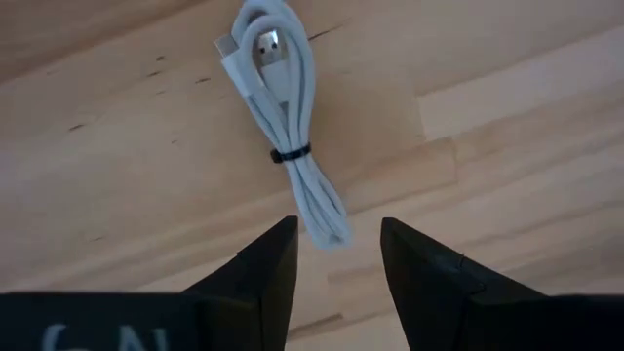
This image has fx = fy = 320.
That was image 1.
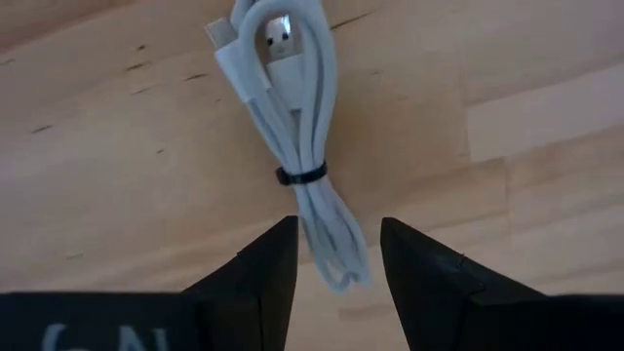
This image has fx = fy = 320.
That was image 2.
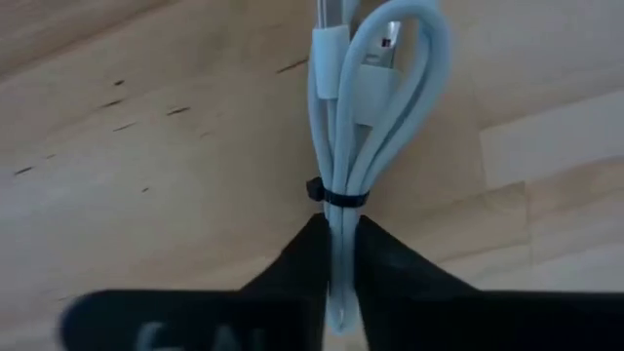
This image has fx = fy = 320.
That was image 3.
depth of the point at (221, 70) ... 9 cm.
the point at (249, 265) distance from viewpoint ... 11 cm.
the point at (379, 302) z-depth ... 7 cm.
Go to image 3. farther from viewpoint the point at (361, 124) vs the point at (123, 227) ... The point at (123, 227).
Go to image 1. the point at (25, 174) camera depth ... 14 cm.
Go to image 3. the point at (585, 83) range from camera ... 9 cm.
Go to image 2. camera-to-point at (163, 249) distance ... 13 cm.
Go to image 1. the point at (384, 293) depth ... 18 cm.
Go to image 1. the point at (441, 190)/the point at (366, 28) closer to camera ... The point at (366, 28).
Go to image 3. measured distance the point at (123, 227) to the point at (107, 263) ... 2 cm.
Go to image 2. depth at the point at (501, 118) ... 11 cm.
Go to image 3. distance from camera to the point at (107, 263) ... 11 cm.
